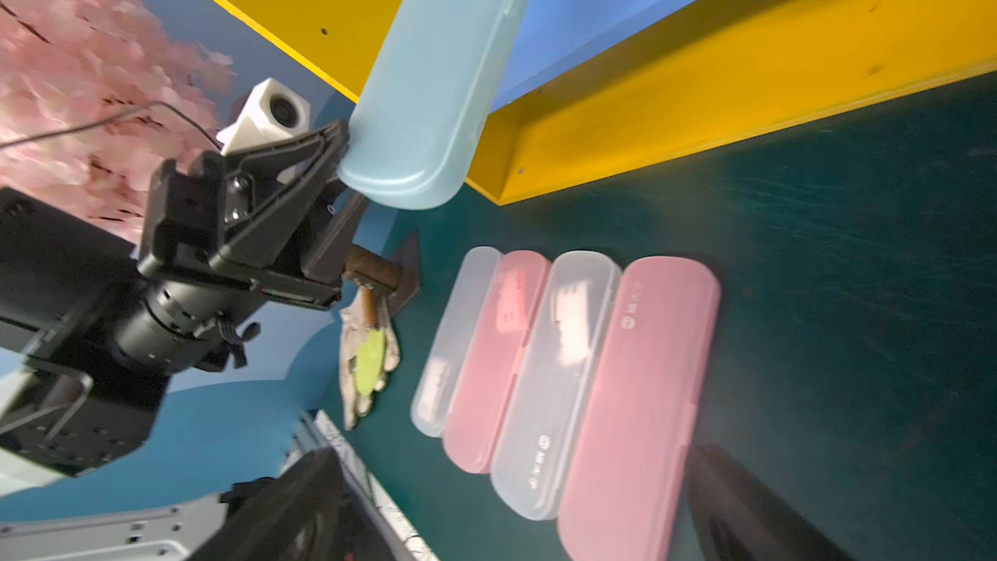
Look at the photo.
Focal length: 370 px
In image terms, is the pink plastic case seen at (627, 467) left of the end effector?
No.

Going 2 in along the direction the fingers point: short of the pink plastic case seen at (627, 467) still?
Yes.

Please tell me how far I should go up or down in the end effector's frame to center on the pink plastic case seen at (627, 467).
Down by 6.0 in.

